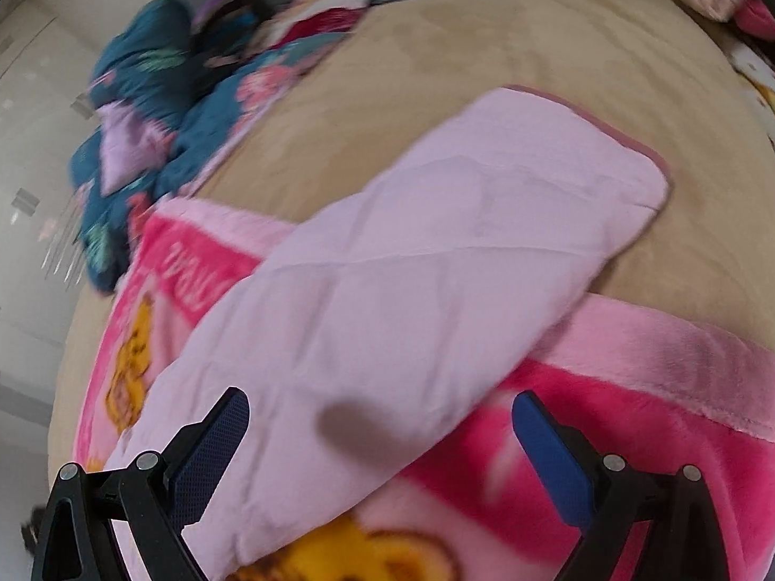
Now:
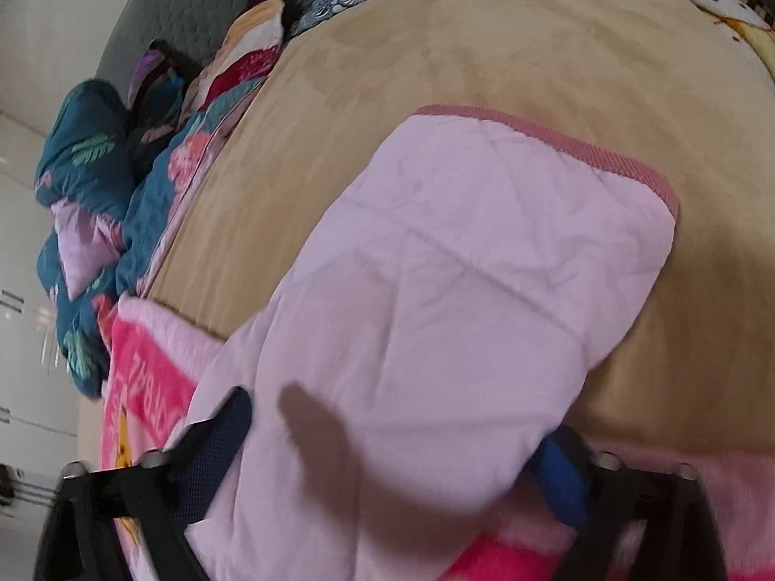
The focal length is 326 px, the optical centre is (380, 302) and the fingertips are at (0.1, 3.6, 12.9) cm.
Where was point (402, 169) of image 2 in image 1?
[494, 118]
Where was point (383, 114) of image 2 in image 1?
[469, 85]
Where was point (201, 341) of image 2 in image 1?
[270, 224]
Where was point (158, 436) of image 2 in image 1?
[194, 309]
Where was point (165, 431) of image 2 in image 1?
[206, 302]
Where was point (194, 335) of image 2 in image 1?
[261, 219]
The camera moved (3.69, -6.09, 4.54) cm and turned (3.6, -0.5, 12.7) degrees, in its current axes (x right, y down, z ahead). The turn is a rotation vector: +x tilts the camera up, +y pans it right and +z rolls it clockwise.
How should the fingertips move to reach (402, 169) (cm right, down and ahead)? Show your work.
In image 1: (494, 118)
Lens distortion: too large to triangulate
Depth ≈ 13.9 cm
Right of the camera ≈ 1.0 cm
Down from the camera ≈ -6.0 cm
From the fingertips = (right, down, depth) - fingertips = (1.0, -6.0, 13.9) - (0.1, 3.6, 12.9) = (0.9, -9.6, 1.0) cm
Between the fingers? no
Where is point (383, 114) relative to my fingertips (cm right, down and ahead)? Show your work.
In image 1: (469, 85)
Lens distortion: too large to triangulate
Depth ≈ 21.0 cm
Right of the camera ≈ 0.2 cm
Down from the camera ≈ -13.7 cm
From the fingertips = (right, down, depth) - fingertips = (0.2, -13.7, 21.0) - (0.1, 3.6, 12.9) = (0.1, -17.3, 8.1) cm
Between the fingers? no
